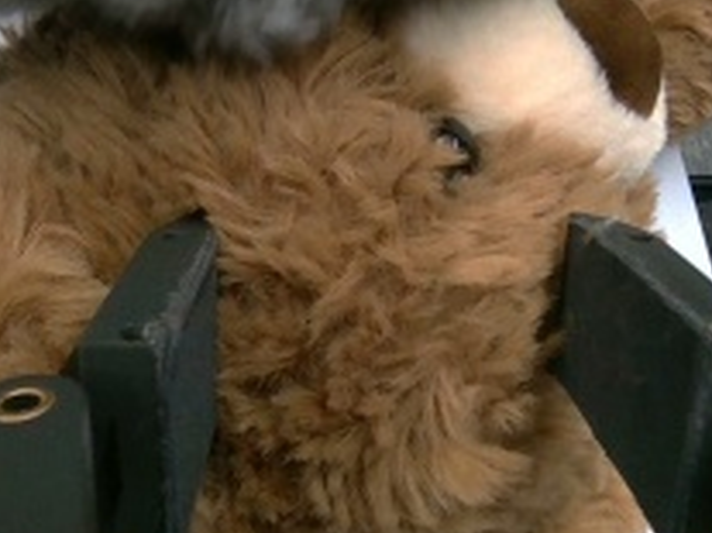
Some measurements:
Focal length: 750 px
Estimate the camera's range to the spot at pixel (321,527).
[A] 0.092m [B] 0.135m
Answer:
[A] 0.092m
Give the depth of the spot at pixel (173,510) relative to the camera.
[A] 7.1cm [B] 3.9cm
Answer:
[A] 7.1cm
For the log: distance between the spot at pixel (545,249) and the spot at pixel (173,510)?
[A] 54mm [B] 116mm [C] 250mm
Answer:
[A] 54mm
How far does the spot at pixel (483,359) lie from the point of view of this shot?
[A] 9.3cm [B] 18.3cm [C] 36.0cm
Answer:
[A] 9.3cm
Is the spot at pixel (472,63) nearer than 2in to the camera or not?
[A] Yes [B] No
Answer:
[B] No
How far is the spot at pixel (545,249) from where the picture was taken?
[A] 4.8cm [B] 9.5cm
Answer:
[B] 9.5cm
